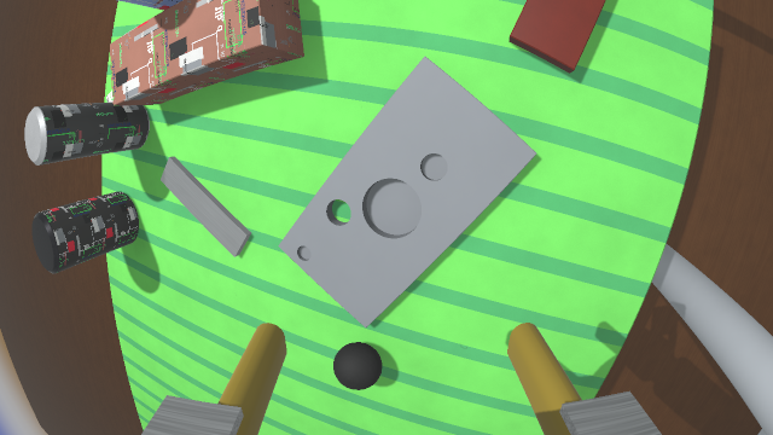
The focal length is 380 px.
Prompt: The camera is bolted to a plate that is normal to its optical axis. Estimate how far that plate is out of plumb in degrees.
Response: approximately 69°

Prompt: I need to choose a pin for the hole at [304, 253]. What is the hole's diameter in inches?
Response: approximately 0.5 inches

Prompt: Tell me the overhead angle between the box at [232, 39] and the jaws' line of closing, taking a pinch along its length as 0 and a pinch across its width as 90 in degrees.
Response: approximately 8°

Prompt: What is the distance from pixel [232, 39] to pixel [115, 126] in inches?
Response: approximately 6.9 inches

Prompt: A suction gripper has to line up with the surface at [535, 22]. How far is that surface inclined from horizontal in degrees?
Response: approximately 0°

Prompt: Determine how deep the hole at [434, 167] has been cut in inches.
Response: approximately 0.2 inches

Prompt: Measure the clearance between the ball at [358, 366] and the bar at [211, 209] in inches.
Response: approximately 5.1 inches

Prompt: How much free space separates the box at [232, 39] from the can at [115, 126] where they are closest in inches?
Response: approximately 0.7 inches

